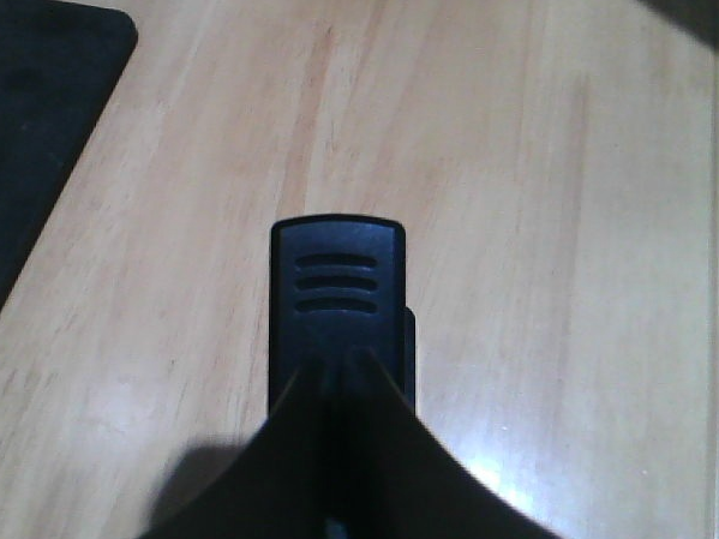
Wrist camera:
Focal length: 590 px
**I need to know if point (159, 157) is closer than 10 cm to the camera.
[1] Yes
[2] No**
[2] No

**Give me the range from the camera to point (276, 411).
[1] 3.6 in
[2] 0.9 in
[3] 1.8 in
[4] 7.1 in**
[1] 3.6 in

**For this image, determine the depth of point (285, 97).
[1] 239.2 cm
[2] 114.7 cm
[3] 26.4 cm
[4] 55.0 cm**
[3] 26.4 cm

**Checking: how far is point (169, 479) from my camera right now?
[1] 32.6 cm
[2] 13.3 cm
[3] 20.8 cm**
[3] 20.8 cm

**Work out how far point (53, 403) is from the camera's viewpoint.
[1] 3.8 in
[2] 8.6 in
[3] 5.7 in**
[2] 8.6 in

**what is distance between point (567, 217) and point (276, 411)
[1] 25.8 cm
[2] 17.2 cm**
[2] 17.2 cm

